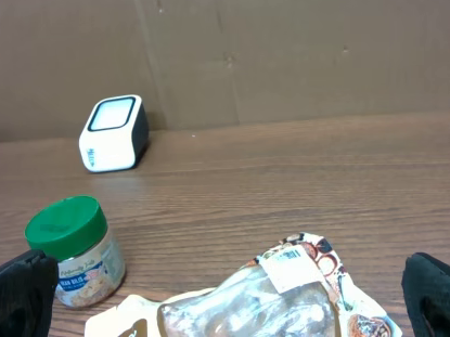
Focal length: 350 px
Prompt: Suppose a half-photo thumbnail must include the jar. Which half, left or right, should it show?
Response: Left

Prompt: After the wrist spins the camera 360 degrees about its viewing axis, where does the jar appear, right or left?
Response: Left

